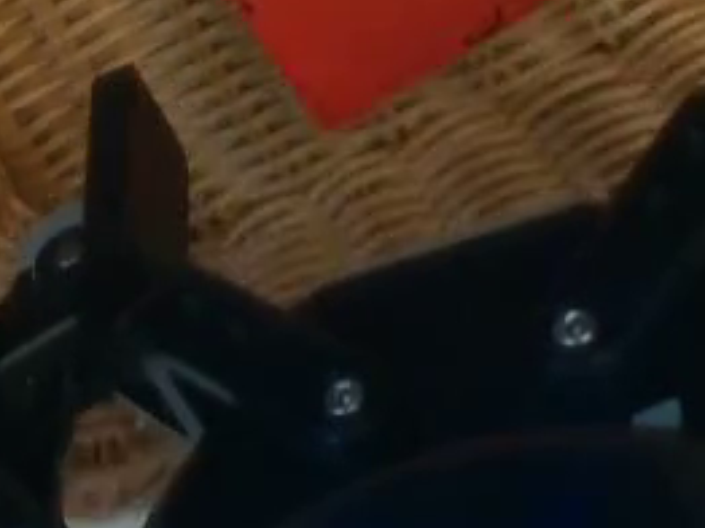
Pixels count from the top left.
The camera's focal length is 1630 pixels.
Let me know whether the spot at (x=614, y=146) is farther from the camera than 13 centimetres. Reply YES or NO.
YES
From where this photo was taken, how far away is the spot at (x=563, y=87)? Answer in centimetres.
Roughly 33.8 centimetres from the viewpoint.
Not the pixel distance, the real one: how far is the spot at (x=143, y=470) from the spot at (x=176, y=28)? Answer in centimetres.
Roughly 9.1 centimetres in a straight line.
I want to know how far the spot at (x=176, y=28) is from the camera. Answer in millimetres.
Close to 337 millimetres.
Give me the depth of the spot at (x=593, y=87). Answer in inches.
It's about 13.2 inches away.
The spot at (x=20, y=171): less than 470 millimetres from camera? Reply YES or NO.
YES
